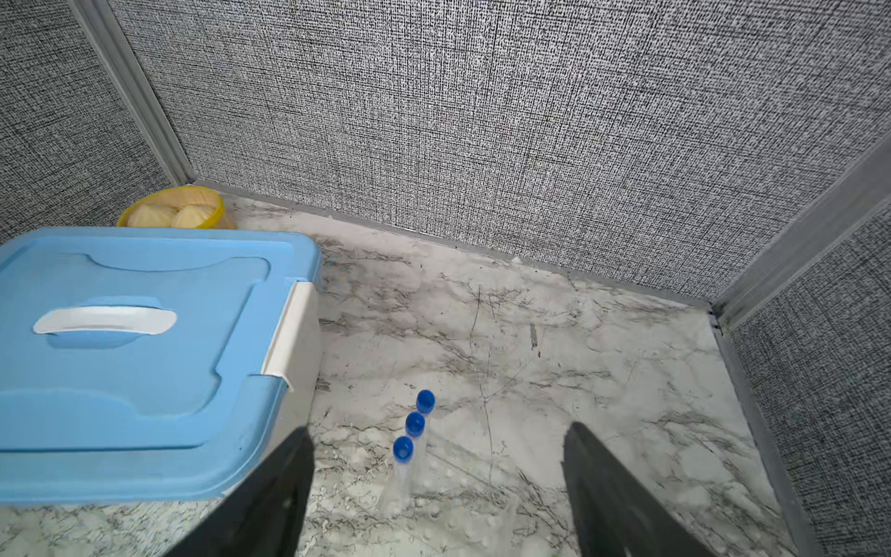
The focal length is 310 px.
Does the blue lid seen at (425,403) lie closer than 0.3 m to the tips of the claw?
yes
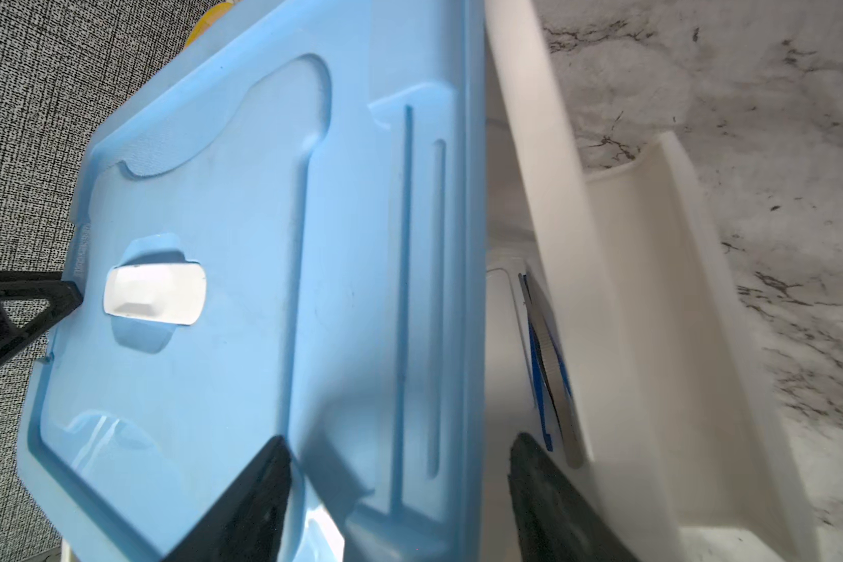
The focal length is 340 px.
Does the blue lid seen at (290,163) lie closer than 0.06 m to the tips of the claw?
no
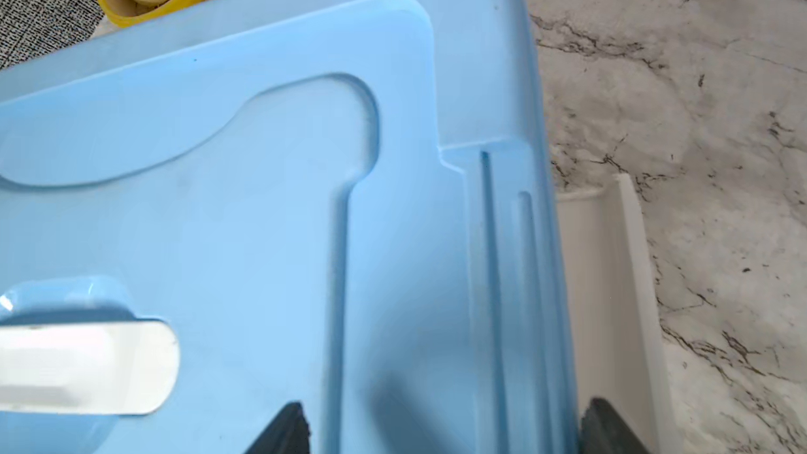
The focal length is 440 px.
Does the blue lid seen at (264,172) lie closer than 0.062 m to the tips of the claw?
no
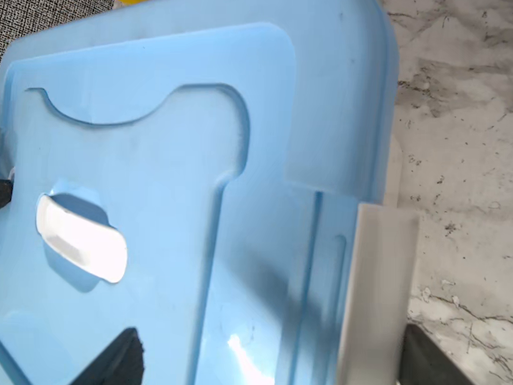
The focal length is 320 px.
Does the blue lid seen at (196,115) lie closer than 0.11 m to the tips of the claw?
yes
